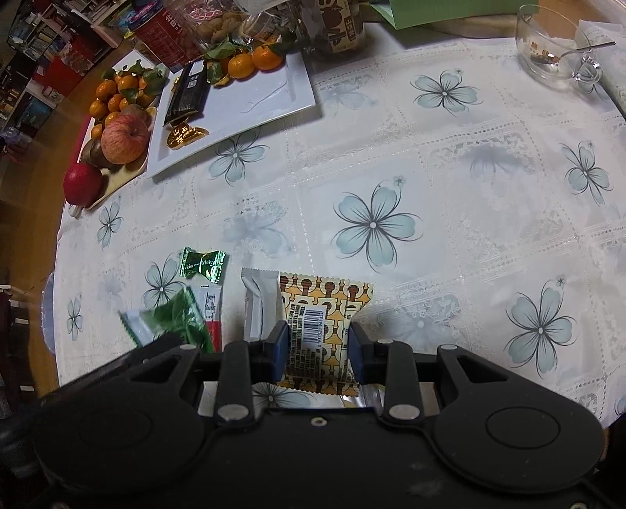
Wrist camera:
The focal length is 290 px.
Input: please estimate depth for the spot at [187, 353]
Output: Maybe 8.4 cm.
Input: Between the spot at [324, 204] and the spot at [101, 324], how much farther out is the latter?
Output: Roughly 5.7 cm.
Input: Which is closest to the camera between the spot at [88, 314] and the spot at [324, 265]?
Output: Looks like the spot at [324, 265].
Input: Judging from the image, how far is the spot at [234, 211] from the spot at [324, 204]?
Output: Estimated: 10.1 cm.
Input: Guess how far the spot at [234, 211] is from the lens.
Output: I'd say 30.4 cm.
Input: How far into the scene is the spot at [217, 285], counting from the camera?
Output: Its depth is about 28.9 cm.
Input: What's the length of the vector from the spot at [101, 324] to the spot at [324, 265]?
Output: That's roughly 34.7 cm.
